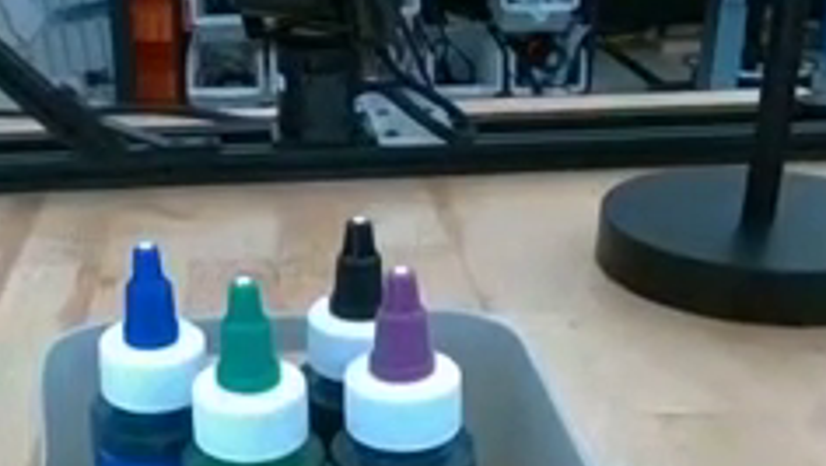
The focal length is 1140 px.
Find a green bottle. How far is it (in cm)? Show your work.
Location: (253, 457)
Endpoints: (187, 462), (323, 462)
Size in the image = 323 − 187 = 136 px
True size ≈ 3.2 cm
Distance = focal length × true size / size in the image = 1140 × 3.2 / 136 = 26.8 cm
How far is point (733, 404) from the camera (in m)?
0.45
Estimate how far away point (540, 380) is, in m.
0.29
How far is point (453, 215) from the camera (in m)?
0.64
